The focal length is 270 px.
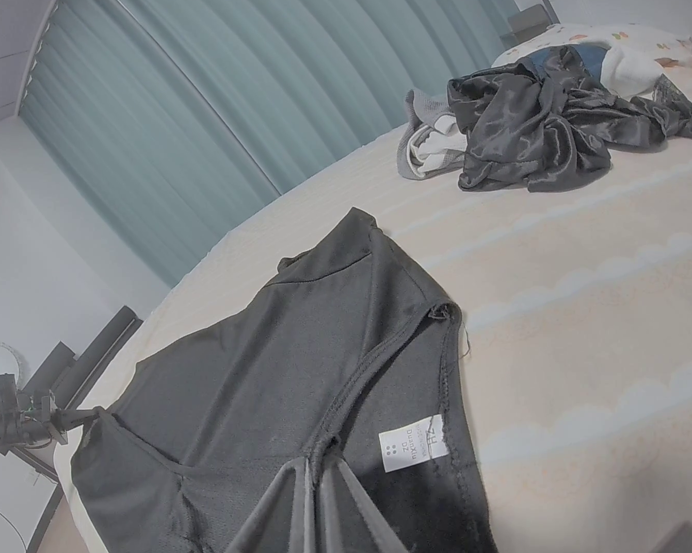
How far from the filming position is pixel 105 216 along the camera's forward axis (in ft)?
6.325

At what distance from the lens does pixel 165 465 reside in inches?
6.30

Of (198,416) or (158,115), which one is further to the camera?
(158,115)

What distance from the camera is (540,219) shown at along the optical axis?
19.0cm

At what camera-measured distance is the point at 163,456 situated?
171 mm

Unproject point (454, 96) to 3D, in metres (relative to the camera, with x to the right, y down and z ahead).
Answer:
(0.139, -0.227, 0.301)

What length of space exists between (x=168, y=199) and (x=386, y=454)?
2.308 m

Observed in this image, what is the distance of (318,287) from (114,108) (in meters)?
2.339

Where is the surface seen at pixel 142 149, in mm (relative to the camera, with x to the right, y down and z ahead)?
(-1443, -1014, 1570)

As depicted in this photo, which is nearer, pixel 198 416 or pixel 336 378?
pixel 336 378

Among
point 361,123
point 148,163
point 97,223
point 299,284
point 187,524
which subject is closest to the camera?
point 187,524

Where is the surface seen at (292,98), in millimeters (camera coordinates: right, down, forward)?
(-268, -1019, 1383)

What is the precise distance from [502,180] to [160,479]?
16.37 inches

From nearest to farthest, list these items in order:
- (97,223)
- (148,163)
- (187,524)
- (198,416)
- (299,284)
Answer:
(187,524)
(198,416)
(299,284)
(148,163)
(97,223)

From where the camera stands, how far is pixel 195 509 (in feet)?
0.371

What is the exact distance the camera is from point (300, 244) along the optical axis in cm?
46.0

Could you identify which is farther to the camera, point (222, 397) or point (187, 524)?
point (222, 397)

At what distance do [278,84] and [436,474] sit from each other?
1.760 meters

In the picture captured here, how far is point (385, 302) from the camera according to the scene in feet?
0.633

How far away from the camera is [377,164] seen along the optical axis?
0.642 m

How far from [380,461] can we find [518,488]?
62mm

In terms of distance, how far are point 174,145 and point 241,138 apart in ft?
1.725

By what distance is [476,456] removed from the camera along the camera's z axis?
0.307ft
